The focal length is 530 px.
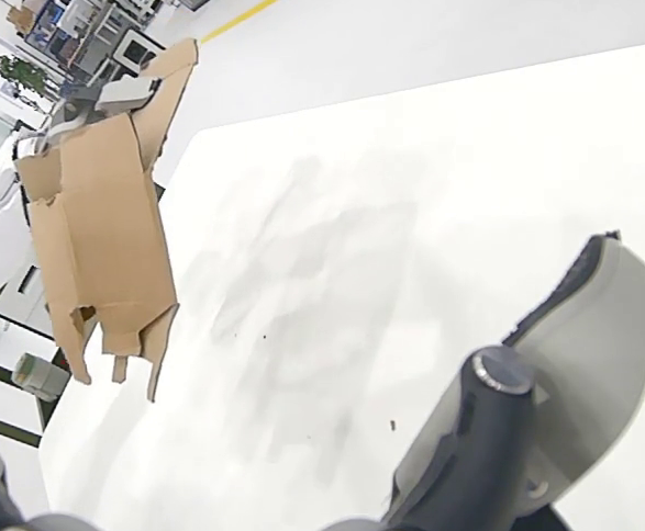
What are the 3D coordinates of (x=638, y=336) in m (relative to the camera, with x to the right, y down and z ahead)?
(0.047, 0.010, 0.085)

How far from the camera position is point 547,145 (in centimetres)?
35.3

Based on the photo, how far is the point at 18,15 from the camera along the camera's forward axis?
11.877 feet

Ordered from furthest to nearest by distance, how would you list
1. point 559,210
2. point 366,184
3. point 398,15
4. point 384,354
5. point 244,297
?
1. point 398,15
2. point 244,297
3. point 366,184
4. point 384,354
5. point 559,210

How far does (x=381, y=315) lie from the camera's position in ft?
1.270

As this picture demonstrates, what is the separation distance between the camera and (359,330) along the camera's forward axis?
0.396m

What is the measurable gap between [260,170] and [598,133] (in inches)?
14.19

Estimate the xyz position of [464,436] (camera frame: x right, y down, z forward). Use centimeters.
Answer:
(1.9, 2.3, 7.8)

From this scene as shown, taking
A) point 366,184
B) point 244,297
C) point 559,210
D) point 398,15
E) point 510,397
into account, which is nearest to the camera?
point 510,397

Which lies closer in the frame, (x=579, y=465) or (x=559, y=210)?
(x=579, y=465)

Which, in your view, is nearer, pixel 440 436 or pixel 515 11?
pixel 440 436

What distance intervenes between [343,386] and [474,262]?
0.123m

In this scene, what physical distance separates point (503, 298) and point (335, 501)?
16.4cm

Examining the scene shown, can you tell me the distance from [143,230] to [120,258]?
27 millimetres

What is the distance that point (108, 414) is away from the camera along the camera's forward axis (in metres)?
0.623

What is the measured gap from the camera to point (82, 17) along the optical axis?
12.225ft

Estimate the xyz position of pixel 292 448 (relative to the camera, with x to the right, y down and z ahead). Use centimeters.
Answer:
(-2.0, 12.7, 39.5)

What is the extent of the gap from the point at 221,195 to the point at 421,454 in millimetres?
601

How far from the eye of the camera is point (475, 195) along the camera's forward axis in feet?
1.231

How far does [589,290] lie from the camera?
0.287ft

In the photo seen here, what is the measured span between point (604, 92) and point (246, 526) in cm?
37.8

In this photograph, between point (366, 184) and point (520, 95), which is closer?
point (520, 95)

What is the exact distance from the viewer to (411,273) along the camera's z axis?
1.261 ft
